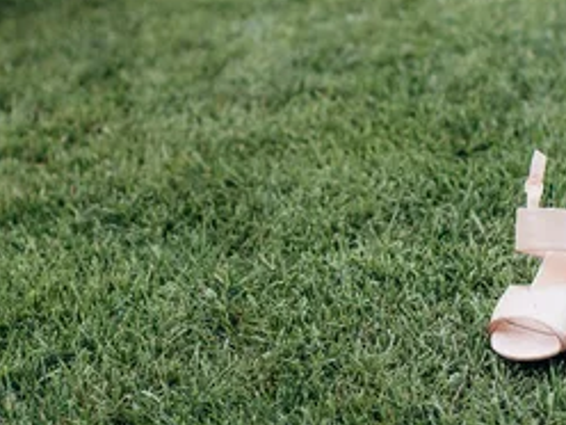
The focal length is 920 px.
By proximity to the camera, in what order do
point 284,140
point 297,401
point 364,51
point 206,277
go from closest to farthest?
point 297,401 → point 206,277 → point 284,140 → point 364,51

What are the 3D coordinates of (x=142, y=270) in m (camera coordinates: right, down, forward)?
(-0.27, 0.11, 1.77)

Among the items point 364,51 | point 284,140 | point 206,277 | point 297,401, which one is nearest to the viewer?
point 297,401

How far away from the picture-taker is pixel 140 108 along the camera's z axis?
94.6 inches

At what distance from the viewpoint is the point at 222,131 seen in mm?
2248

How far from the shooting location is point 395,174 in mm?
1992

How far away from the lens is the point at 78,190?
2040 mm

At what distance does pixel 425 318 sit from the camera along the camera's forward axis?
1575 millimetres

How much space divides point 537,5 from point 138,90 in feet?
4.02

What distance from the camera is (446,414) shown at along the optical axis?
1380mm

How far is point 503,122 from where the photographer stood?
2165 mm

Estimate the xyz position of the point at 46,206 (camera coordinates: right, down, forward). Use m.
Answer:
(-0.51, -0.01, 2.01)

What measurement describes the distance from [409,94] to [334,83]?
208 mm

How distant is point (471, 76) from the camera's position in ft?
7.82

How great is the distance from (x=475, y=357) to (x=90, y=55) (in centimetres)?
169

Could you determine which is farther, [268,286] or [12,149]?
[12,149]

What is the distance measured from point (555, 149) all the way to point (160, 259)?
898 mm

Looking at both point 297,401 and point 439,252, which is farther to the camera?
point 439,252

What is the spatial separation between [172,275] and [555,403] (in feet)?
2.42

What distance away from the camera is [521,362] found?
1461mm

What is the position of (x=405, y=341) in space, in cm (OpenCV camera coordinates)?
(20, 21, 153)

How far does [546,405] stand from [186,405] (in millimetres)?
545

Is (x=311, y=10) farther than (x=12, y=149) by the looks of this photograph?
Yes
